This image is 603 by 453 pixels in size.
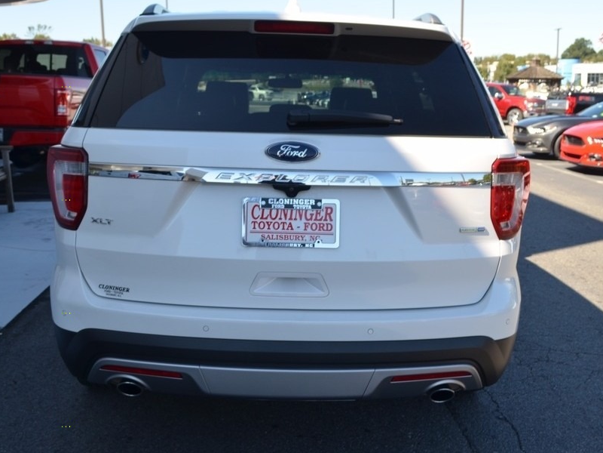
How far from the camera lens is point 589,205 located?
404 inches

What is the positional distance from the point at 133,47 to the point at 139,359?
132 cm

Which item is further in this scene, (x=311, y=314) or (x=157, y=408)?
(x=157, y=408)

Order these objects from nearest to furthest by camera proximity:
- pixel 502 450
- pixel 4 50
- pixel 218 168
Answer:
pixel 218 168 → pixel 502 450 → pixel 4 50

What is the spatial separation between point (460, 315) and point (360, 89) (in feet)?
3.32

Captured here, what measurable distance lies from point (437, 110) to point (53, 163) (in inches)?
62.0

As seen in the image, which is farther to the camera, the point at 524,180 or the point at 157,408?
the point at 157,408

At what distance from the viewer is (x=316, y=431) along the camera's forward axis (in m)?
3.50

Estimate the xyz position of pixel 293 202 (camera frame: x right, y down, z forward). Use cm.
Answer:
(-3, -9, 263)

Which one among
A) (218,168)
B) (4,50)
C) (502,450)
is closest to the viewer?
(218,168)

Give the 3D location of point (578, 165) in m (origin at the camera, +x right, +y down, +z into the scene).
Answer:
(6.02, -1.32, 15.24)

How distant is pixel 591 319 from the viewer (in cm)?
520

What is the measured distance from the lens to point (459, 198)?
2.72m

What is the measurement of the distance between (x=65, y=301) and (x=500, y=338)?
1.77m

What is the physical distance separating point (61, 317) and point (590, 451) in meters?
2.49

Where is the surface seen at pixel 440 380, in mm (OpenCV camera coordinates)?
(556, 616, 2804)

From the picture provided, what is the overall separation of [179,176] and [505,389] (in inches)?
93.7

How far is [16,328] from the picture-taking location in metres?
4.79

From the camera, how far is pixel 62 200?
2808mm

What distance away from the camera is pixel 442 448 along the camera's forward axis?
3.34m

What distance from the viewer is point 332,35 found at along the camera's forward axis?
9.63ft

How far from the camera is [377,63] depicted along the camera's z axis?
2.97 meters

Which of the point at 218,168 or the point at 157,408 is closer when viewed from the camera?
the point at 218,168
